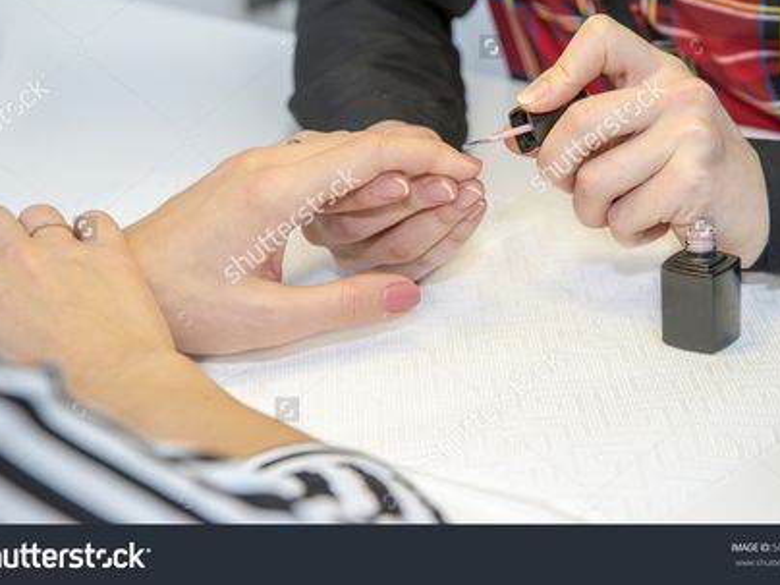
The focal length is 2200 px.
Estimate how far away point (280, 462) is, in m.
0.74
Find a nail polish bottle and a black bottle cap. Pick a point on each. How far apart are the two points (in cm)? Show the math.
Nail polish bottle: at (701, 294), depth ≈ 84.9 cm
Black bottle cap: at (537, 124), depth ≈ 88.1 cm
Difference across the image ≈ 9.1 cm
Depth difference = 88.1 - 84.9 = 3.2 cm
Total distance = √(difference across the image² + depth difference²) = √(9.1² + 3.2²) = 9.6 cm
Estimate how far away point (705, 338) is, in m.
0.85
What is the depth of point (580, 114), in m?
0.86
